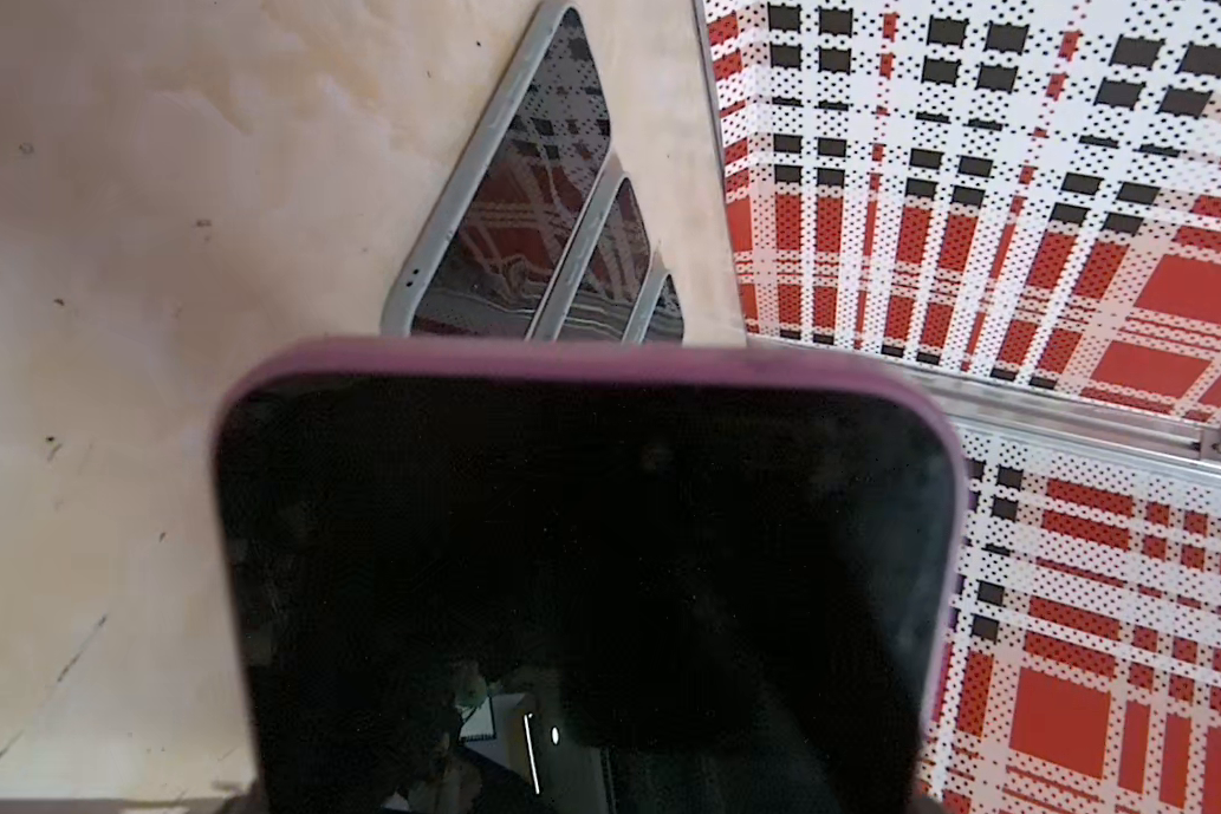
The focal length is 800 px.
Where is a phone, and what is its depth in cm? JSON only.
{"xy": [605, 670], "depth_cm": 8.2}
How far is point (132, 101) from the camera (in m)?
0.17
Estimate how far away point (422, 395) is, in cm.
7.4
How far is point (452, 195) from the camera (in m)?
0.27
